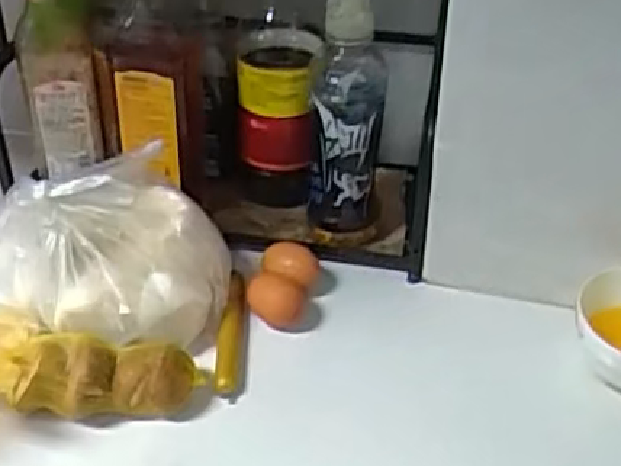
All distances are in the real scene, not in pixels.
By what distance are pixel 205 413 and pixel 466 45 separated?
13.41 inches

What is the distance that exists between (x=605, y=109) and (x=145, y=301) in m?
0.38

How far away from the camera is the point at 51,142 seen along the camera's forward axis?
83.0cm

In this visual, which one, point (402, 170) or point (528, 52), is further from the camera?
point (402, 170)

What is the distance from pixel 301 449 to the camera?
0.68 metres

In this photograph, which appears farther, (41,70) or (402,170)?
(402,170)

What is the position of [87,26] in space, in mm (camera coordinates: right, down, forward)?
(-193, -179, 774)

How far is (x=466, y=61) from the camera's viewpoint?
67.4 centimetres

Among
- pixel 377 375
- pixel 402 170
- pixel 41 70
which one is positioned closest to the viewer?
pixel 377 375

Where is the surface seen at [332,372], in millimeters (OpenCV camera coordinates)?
(18, 113, 728)

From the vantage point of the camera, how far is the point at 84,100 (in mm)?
794

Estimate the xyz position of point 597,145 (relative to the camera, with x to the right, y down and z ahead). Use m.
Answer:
(0.223, -0.068, 0.702)

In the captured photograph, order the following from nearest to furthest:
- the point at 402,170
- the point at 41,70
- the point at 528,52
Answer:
1. the point at 528,52
2. the point at 41,70
3. the point at 402,170

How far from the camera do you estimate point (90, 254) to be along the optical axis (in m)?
0.71

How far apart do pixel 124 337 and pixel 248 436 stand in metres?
0.12

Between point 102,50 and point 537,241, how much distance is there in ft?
1.36

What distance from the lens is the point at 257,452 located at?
0.67 meters

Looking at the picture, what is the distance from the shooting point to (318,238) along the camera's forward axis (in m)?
0.83

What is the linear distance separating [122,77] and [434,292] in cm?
32.8

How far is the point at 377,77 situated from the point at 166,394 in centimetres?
32.7

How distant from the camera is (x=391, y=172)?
2.960 ft

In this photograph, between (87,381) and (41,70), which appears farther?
(41,70)

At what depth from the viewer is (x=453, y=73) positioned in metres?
0.69
